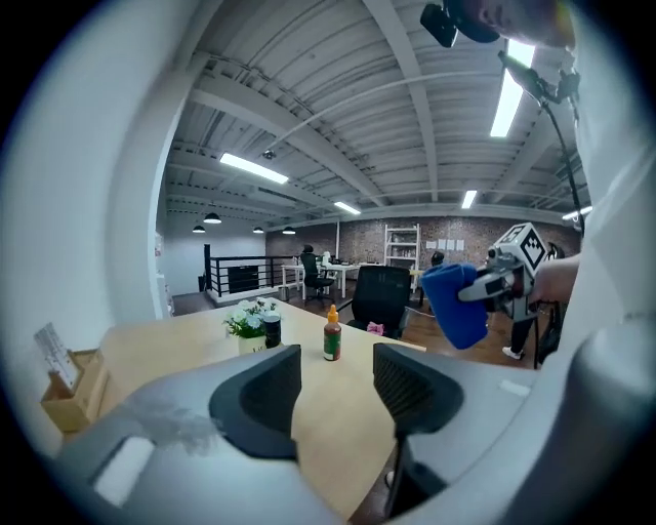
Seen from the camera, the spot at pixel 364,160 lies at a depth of 269.1 centimeters.
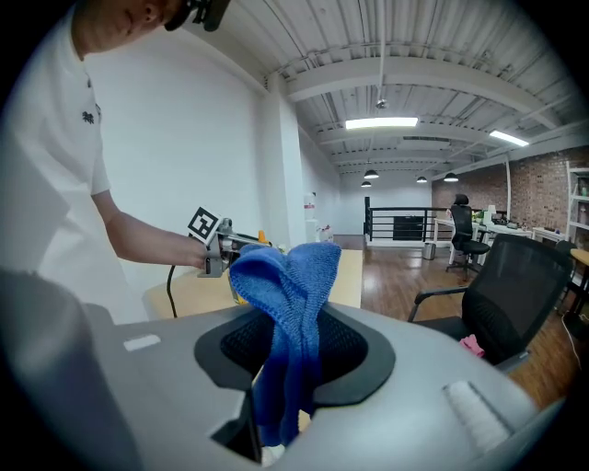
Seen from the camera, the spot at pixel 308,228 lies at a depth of 224.5 centimeters.
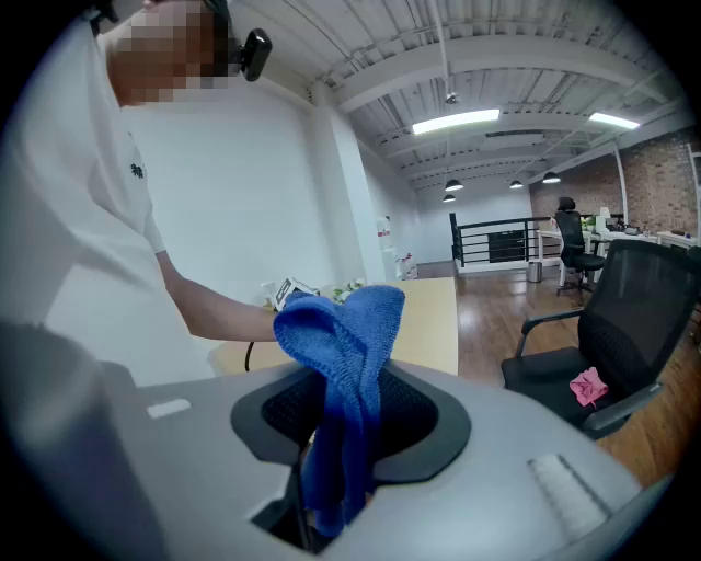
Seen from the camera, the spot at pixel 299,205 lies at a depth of 124.1 centimeters.
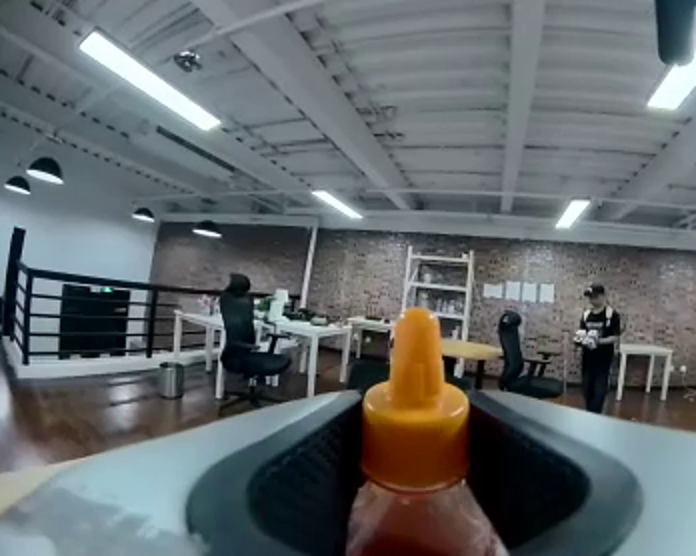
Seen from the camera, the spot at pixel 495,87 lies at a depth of 189.6 centimeters.
